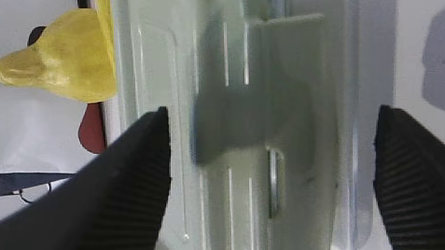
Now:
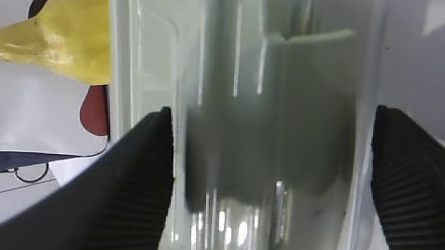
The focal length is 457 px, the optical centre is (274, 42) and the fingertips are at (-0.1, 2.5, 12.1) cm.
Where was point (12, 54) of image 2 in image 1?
[15, 78]
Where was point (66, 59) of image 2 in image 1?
[64, 79]
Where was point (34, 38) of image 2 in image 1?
[33, 63]
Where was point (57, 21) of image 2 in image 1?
[54, 46]
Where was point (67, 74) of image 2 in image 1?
[65, 94]
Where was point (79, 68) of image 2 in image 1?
[76, 87]
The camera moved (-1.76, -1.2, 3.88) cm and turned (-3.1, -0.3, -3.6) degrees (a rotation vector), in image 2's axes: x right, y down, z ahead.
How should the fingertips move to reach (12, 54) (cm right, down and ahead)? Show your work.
Match in image 1: (15, 78)
Lens distortion: small
Without the rotation = (15, 78) rotated by (3.1, 0.3, 3.6) degrees = (18, 37)
Shift in y = 37 − 54 = -17 px
Pixels from centre = 37 − 42 = -5 px
Depth = (focal length × move down − pixels from centre × move ahead) ÷ shift = (457 × (-1.2) − (-5) × 3.88) ÷ (-17) = (-548.4 − (-19.4)) ÷ (-17) = -529 ÷ (-17) = 31.1 cm
Right of the camera ≈ -17.6 cm
Down from the camera ≈ 0.8 cm
From the fingertips = (right, down, depth) − fingertips = (-17.6, 0.8, 31.1) − (-0.1, 2.5, 12.1) = (-17.5, -1.7, 19.0) cm
Would the fingertips close on that exact spot? no
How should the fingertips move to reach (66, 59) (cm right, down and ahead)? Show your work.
Match in image 1: (64, 79)
Lens distortion: small
Without the rotation = (64, 79) rotated by (3.1, 0.3, 3.6) degrees = (66, 41)
Shift in y = 41 − 59 = -18 px
Pixels from centre = 41 − 42 = -1 px
Depth = (focal length × move down − pixels from centre × move ahead) ÷ shift = (457 × (-1.2) − (-1) × 3.88) ÷ (-18) = (-548.4 − (-3.88)) ÷ (-18) = -544.52 ÷ (-18) = 30.3 cm
Right of the camera = (x − centre x) × depth ÷ focal length = (66 − 274) × 30.3 ÷ 457 = -13.8 cm
Down from the camera = (y − centre y) × depth ÷ focal length = (59 − 42) × 30.3 ÷ 457 = 1.1 cm
From the fingertips = (right, down, depth) − fingertips = (-13.8, 1.1, 30.3) − (-0.1, 2.5, 12.1) = (-13.7, -1.4, 18.2) cm
Would the fingertips close on that exact spot? no
